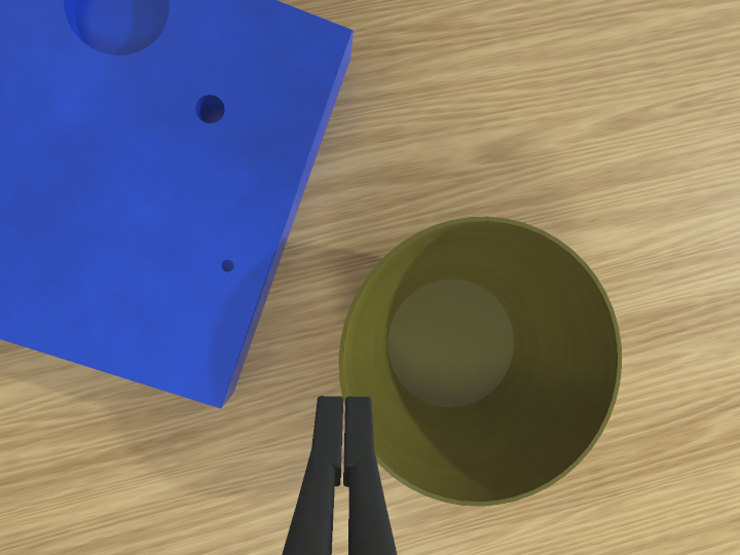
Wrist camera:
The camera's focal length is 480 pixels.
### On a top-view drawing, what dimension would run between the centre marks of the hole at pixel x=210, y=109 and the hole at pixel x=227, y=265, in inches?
2.8 in

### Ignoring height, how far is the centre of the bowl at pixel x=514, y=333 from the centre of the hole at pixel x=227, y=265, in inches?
4.6 in

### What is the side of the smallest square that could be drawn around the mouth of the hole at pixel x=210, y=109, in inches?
0.5 in

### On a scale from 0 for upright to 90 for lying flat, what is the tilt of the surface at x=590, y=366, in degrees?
17 deg

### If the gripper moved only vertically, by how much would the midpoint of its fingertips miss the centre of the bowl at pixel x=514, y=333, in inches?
2.3 in

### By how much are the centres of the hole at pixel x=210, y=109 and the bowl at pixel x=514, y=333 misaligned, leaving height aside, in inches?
6.4 in

